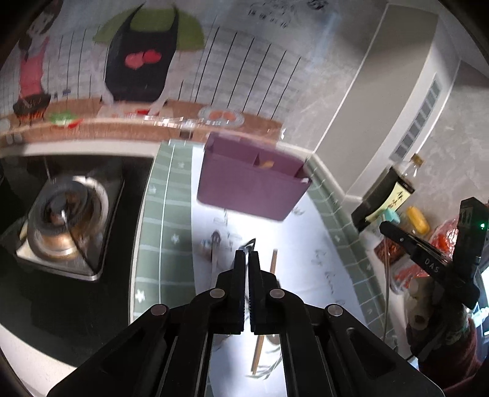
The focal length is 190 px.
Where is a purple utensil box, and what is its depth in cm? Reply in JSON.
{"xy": [247, 177], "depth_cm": 29.5}
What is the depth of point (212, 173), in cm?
29.0
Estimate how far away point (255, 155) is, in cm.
34.8
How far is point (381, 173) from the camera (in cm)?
40.6
